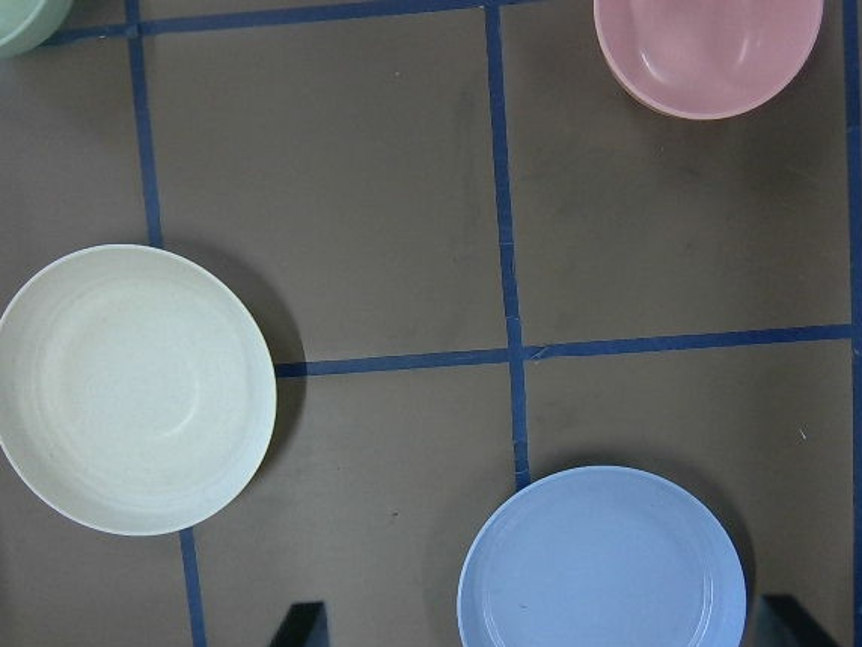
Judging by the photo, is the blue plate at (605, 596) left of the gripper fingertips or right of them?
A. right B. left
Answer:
A. right
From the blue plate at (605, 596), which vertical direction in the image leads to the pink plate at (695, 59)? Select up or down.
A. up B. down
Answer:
A. up
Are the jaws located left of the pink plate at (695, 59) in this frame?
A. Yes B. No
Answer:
A. Yes
